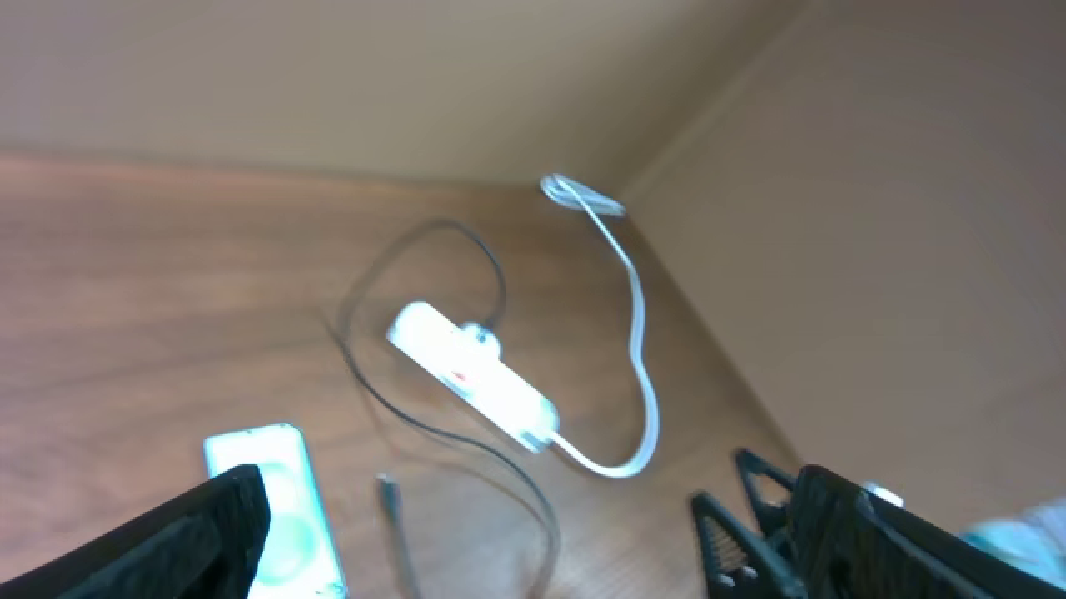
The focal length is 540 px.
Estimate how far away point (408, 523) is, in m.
0.47
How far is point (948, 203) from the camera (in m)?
0.75
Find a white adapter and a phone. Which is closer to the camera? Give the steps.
White adapter: at (457, 351), depth ~ 55.0 cm
Phone: at (297, 573), depth ~ 39.1 cm
Comparison: 39.1 < 55.0
Closer: phone
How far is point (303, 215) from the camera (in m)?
0.60
